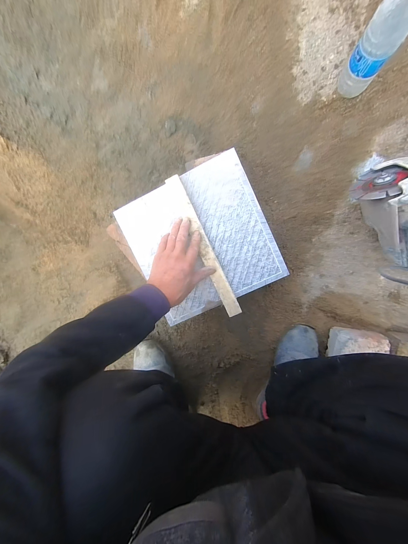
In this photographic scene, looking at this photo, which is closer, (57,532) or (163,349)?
(57,532)

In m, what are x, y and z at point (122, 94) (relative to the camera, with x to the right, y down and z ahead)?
(-0.194, -0.426, 0.511)

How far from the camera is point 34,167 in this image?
54.3 centimetres

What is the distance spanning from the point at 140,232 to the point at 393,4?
21.21 inches

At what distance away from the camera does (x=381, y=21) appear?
324mm

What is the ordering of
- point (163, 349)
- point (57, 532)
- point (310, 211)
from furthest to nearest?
point (163, 349), point (310, 211), point (57, 532)

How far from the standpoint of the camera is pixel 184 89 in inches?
19.57

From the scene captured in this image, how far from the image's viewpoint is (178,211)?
0.463 m

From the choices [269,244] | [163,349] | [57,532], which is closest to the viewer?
[57,532]

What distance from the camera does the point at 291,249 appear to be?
1.771ft

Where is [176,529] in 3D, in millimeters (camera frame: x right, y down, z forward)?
(-21, 192, 159)

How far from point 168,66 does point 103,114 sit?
0.188 metres

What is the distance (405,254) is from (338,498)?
1.503 feet

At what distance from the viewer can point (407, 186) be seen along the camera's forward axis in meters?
0.337

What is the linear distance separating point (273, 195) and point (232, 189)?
0.127 metres

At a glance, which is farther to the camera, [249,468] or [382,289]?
[382,289]

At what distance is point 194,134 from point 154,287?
0.386m

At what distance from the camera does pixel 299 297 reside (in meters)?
0.554

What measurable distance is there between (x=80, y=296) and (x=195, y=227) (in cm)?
38.2

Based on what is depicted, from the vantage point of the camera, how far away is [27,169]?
21.48 inches

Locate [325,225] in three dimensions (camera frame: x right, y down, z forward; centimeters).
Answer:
(29.5, -11.3, 51.9)

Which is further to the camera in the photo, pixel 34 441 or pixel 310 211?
pixel 310 211

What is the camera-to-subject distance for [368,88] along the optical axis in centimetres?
46.9
